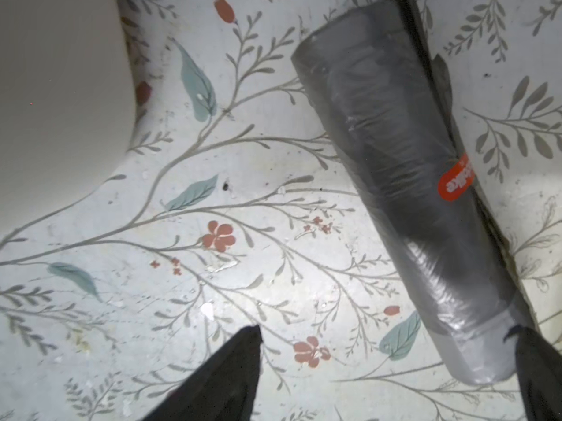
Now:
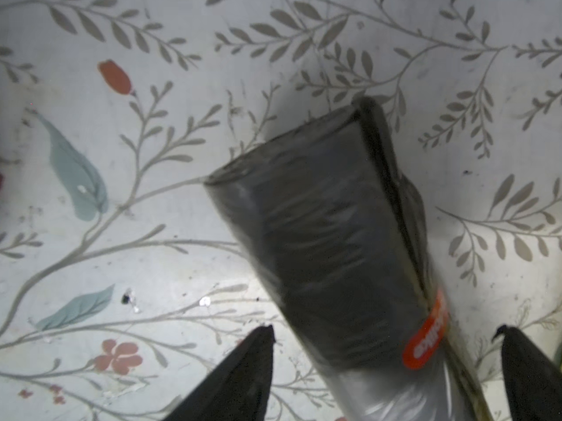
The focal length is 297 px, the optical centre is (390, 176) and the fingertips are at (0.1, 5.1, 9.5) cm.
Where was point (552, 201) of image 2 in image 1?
out of view
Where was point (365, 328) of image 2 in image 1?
[406, 159]
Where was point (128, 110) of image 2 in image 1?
[232, 34]
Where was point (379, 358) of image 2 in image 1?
[419, 187]
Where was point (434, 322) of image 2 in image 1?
[462, 169]
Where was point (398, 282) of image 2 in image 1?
[429, 121]
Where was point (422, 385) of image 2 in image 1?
[455, 216]
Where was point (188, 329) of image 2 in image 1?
[269, 214]
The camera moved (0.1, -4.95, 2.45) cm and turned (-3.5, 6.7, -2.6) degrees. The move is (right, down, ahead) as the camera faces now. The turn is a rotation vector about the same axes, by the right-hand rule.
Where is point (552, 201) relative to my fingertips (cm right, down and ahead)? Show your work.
Match in image 1: out of view, so can't triangulate
Estimated depth ≈ 12.5 cm
Right of the camera = (x - centre x) × depth / focal length = (552 - 390) × 12.5 / 297 = 6.8 cm
Down from the camera = (y - centre y) × depth / focal length = (201 - 176) × 12.5 / 297 = 1.1 cm
From the fingertips = (right, down, depth) - fingertips = (6.8, 1.1, 12.5) - (0.1, 5.1, 9.5) = (6.7, -4.0, 3.0) cm
Between the fingers? no
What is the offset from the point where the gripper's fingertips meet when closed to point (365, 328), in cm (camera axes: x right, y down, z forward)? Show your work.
Match in image 1: (406, 159)
Lens distortion: small
Corrected for the turn = (406, 159) rotated by (3.5, -6.7, 2.6) degrees = (372, 141)
Disparity in y = 141 - 328 = -187 px
Pixels from centre = 141 - 176 = -35 px
Depth = (focal length × move down - pixels from centre × move ahead) / disparity = (297 × (-4.95) - (-35) × 2.45) / (-187) = (-1470.15 - (-85.75)) / (-187) = -1384.4 / (-187) = 7.4 cm
Right of the camera ≈ -0.6 cm
Down from the camera ≈ 3.5 cm
From the fingertips = (right, down, depth) - fingertips = (-0.6, 3.5, 7.4) - (0.1, 5.1, 9.5) = (-0.7, -1.6, -2.1) cm
Between the fingers? no
